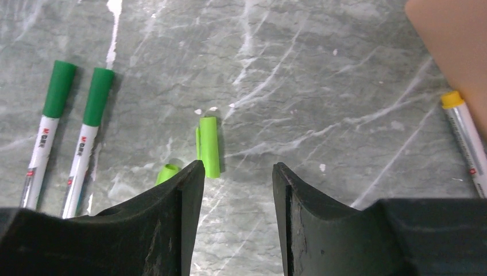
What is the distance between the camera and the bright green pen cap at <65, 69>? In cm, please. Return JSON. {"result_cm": 16.9}
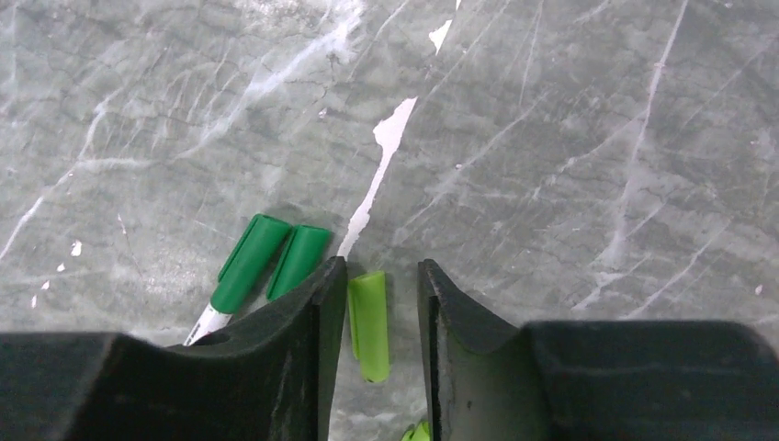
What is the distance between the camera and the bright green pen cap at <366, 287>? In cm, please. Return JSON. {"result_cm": 14.9}
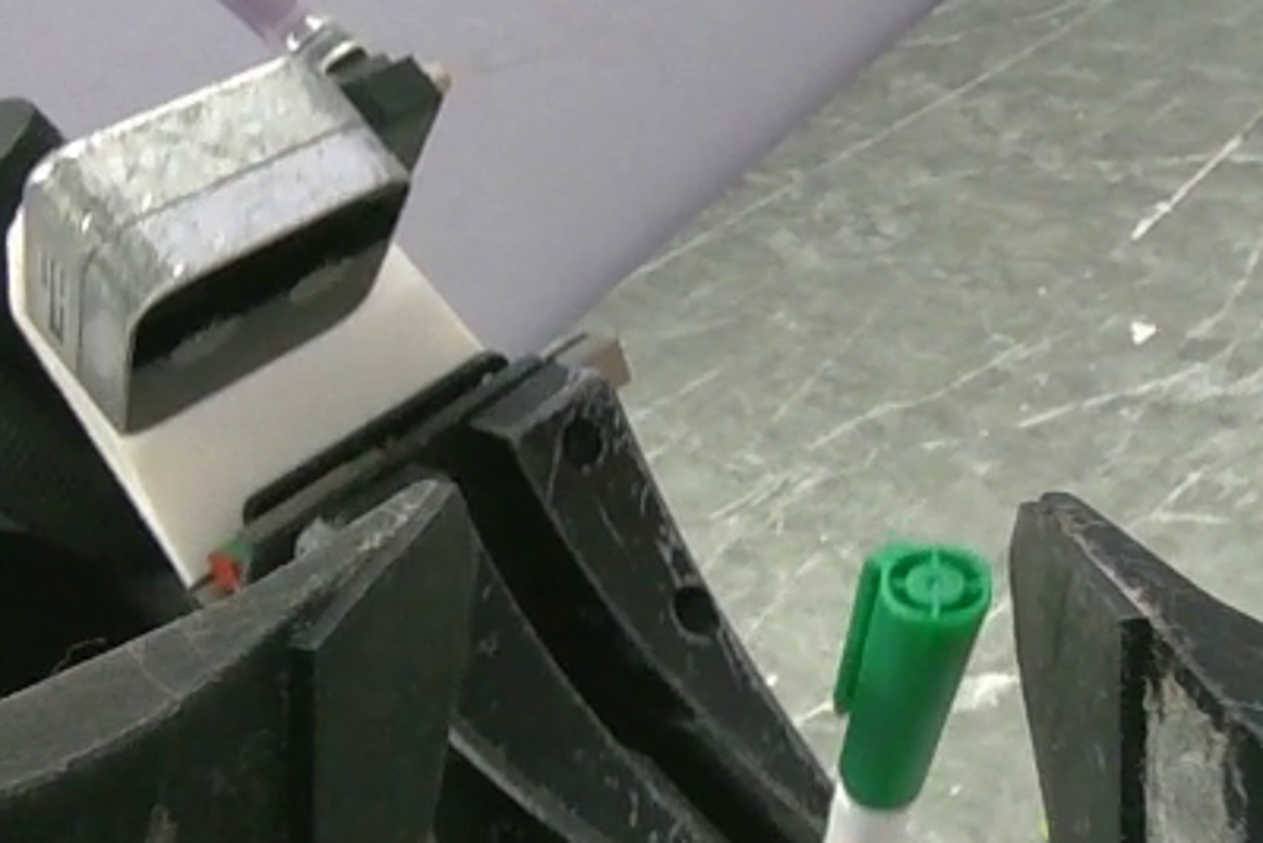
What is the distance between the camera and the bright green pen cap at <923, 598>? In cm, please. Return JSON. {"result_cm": 14.2}
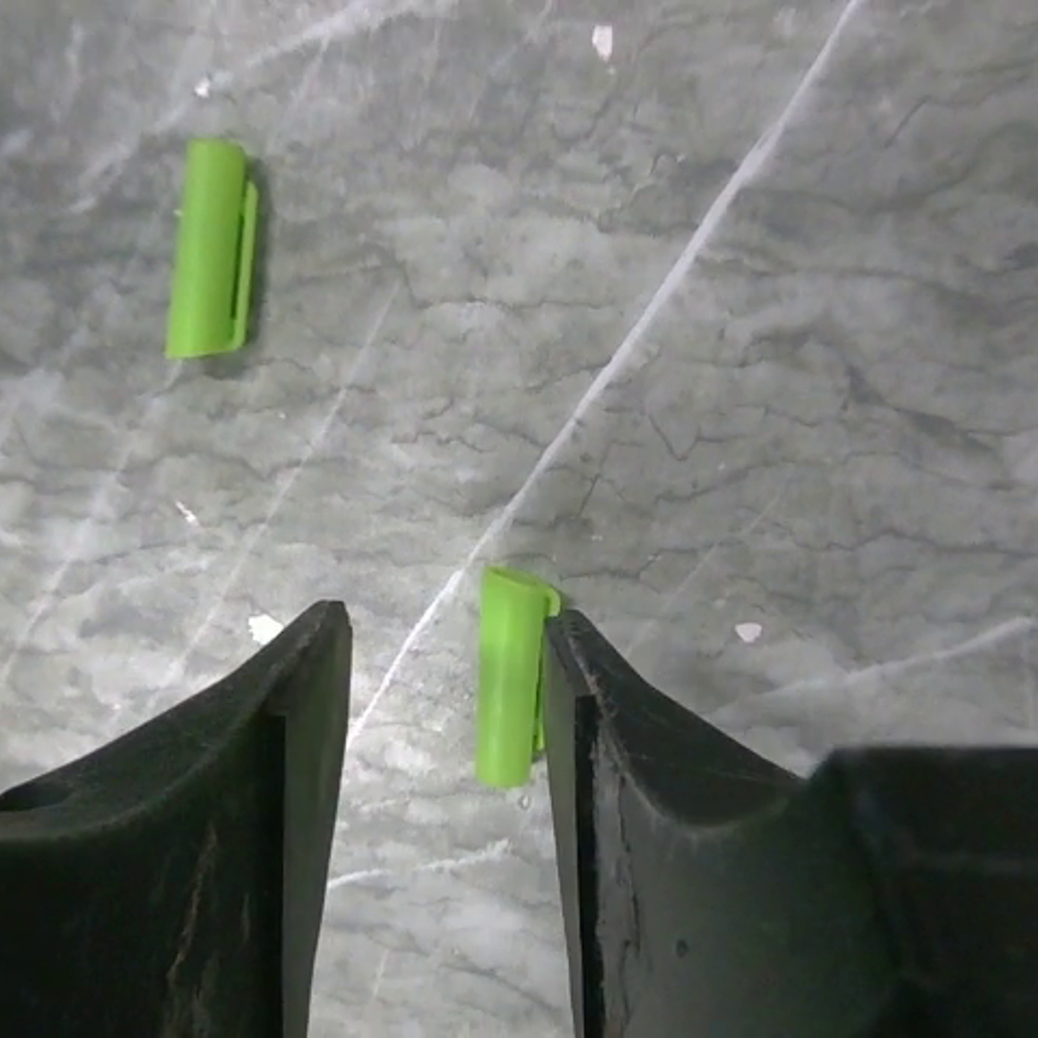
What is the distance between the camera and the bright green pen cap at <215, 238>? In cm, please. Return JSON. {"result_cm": 17.9}
